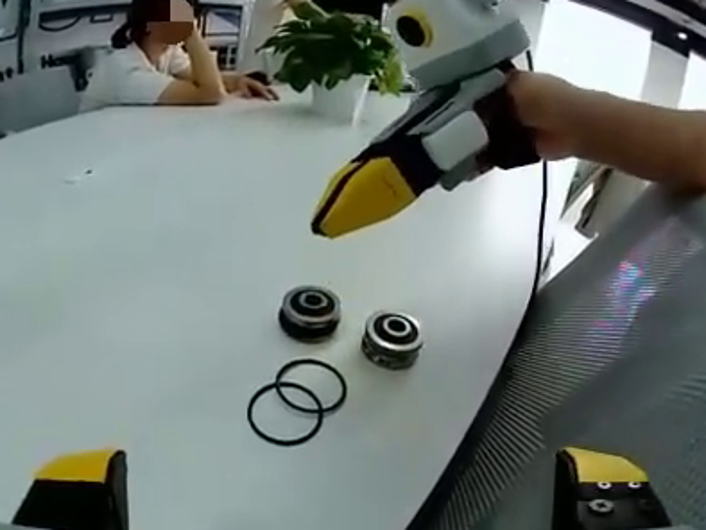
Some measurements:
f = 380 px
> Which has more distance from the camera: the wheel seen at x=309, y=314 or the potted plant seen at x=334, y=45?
The potted plant
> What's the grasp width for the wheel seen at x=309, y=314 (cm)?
Roughly 4.2 cm
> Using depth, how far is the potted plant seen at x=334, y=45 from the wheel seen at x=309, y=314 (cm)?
Roughly 78.6 cm
